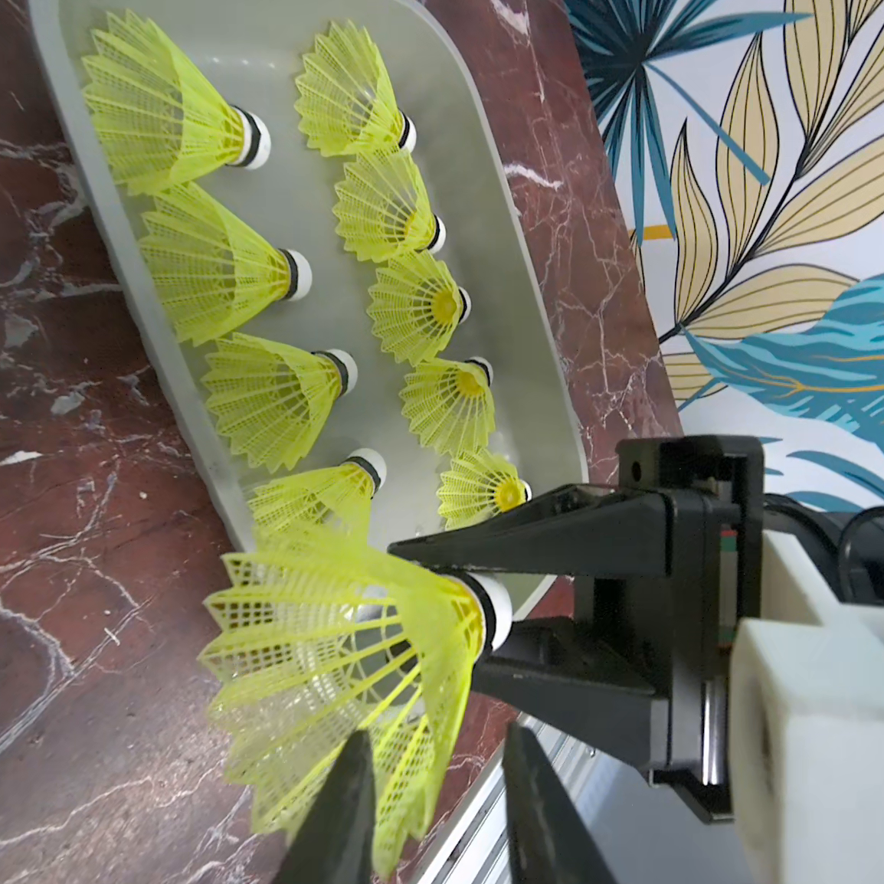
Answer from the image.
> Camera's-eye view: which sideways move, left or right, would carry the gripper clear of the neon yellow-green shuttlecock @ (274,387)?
right
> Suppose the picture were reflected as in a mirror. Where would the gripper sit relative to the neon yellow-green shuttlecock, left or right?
left
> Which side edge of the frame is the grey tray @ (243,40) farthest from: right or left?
right
